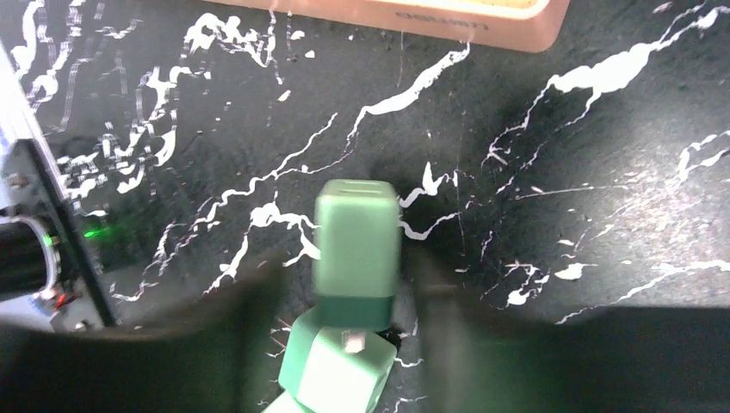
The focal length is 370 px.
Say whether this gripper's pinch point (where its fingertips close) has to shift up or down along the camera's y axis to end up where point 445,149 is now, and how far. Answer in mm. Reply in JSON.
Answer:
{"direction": "up", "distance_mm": 42}

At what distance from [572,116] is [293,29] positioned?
0.419 feet

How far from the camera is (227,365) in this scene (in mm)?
87

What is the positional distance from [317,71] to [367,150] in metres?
0.044

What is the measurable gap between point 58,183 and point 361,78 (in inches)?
11.75

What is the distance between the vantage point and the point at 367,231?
4.85 inches

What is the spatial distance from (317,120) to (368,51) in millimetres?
39

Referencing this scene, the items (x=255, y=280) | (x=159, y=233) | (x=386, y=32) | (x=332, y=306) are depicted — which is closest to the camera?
(x=255, y=280)

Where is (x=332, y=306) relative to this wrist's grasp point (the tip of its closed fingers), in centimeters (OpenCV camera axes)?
(-0.4, 1.6, -1.9)

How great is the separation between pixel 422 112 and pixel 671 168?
0.086 meters

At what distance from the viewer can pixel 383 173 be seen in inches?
6.50

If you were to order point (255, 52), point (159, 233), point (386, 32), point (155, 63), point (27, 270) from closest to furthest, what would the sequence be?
point (386, 32) → point (255, 52) → point (155, 63) → point (159, 233) → point (27, 270)

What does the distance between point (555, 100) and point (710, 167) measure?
4.9cm

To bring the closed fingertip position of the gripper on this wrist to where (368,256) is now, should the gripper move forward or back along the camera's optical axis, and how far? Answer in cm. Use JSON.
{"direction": "back", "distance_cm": 2.4}

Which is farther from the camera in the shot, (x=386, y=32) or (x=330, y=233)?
(x=386, y=32)

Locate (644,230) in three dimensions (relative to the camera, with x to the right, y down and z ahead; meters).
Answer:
(0.093, 0.007, 0.123)

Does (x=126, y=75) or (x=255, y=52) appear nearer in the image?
(x=255, y=52)

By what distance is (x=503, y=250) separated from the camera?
0.477ft

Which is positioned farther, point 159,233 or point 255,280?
point 159,233

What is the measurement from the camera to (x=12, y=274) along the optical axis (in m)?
0.284

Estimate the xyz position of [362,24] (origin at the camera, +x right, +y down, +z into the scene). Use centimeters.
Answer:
(-0.1, -7.9, 15.7)

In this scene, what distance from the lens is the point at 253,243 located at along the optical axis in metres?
0.211

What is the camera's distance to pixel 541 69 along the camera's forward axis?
13.0 cm

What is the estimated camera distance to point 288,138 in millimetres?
187

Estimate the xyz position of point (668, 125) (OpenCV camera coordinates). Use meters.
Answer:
(0.095, -0.027, 0.115)

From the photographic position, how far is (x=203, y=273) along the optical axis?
0.236 meters

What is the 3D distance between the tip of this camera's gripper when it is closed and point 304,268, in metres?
0.054
